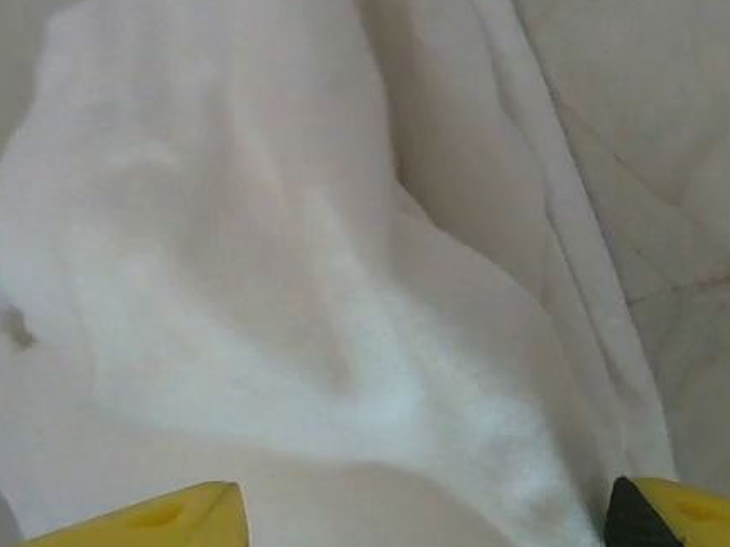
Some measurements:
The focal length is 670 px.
Relative to the camera, the t-shirt at x=256, y=245 sits at a depth of 11 cm.
From where the picture was taken, the spot at x=271, y=363 is about 12 cm away.
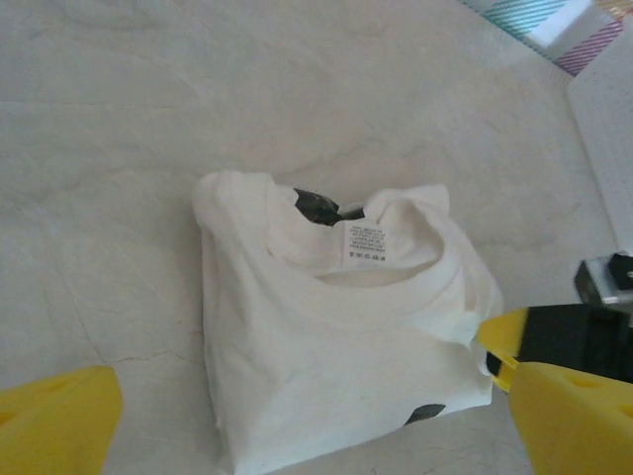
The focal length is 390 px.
Relative to the camera, the t-shirt at x=326, y=336 sits at a depth of 21 cm.
From where the picture was taken, the spot at x=403, y=400 is about 24 cm away.
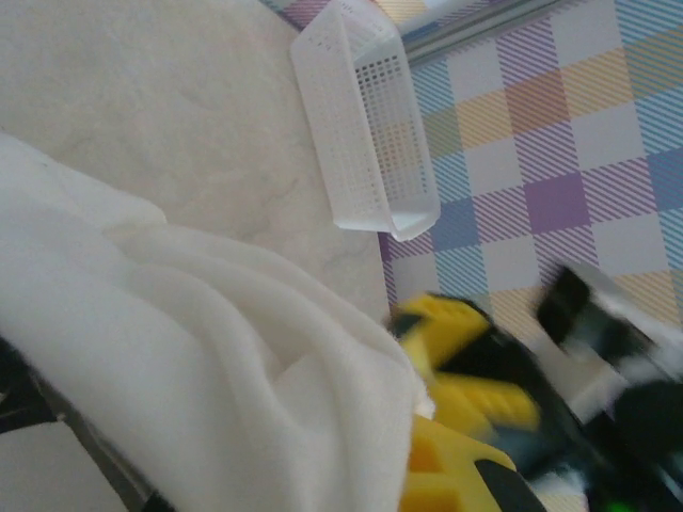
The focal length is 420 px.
Relative to the camera, the spot at x=189, y=206 sits at a depth of 39 cm.
From where the picture was taken, the spot at x=423, y=309 is about 25 cm away.
